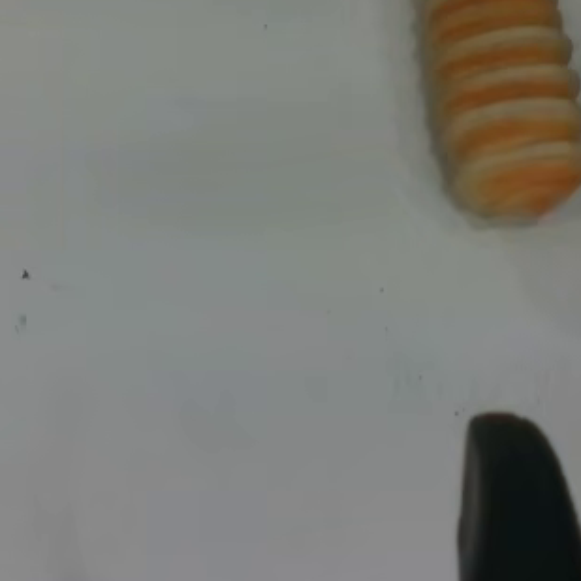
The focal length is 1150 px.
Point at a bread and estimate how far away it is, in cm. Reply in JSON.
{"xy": [506, 115], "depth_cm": 49.8}
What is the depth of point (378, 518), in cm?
47.0
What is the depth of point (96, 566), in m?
0.46
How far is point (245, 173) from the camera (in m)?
0.53
